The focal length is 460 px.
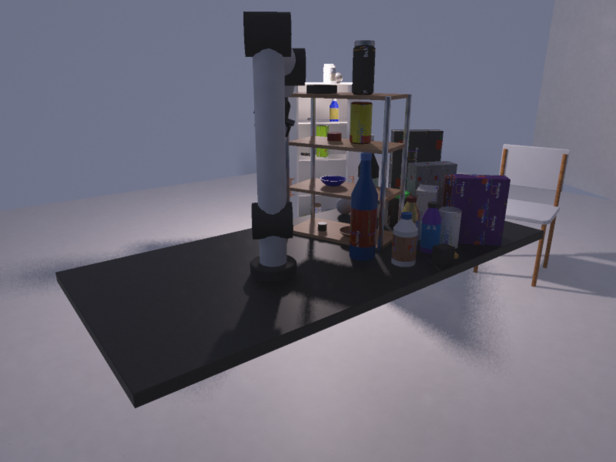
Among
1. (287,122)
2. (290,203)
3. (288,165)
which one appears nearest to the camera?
(290,203)

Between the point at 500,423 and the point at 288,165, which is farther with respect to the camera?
the point at 500,423

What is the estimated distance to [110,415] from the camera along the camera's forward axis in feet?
6.251

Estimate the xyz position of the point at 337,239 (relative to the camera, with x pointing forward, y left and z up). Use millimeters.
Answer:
(1469, -94, -26)

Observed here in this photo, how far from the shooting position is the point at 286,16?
1002 mm

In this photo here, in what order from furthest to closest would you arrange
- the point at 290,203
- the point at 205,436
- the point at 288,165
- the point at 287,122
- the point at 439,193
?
1. the point at 205,436
2. the point at 439,193
3. the point at 288,165
4. the point at 287,122
5. the point at 290,203

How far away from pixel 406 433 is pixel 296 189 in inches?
41.99

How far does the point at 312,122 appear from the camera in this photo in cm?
157.2

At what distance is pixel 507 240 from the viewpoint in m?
1.488

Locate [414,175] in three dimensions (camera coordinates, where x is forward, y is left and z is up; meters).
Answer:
(1.578, -0.363, 0.190)

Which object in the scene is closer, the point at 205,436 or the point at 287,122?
the point at 287,122

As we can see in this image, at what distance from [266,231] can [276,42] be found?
438 millimetres

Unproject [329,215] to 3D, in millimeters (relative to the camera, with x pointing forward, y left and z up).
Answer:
(1741, -80, 56)

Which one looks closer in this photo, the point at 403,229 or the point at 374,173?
the point at 403,229

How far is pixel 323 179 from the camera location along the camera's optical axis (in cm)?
154.8

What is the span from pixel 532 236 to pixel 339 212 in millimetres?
668

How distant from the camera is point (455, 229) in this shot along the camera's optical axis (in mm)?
1381

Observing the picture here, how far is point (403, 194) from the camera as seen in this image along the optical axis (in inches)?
58.00

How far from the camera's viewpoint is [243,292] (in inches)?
44.82

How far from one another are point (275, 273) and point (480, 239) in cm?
68.2

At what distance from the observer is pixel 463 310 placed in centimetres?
274.3

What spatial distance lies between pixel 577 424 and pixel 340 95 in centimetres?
161.4

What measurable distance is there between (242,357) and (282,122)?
54.0 cm
